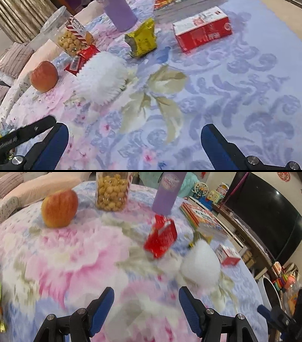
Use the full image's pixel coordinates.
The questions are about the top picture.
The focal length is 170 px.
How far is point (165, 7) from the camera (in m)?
0.326
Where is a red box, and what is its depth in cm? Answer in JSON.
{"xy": [203, 32], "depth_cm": 22.2}
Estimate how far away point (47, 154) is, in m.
0.079
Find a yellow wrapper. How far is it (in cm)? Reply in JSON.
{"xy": [142, 39], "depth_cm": 28.2}
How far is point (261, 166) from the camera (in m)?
0.056
